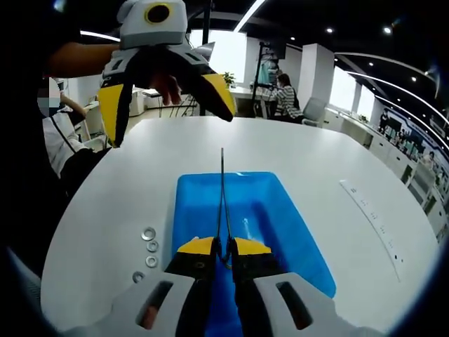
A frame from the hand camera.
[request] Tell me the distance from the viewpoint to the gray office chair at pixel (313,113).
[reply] About 1.694 metres
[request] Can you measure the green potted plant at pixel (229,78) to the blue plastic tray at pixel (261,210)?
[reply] About 3.051 metres
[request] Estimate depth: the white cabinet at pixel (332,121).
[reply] About 2.306 metres
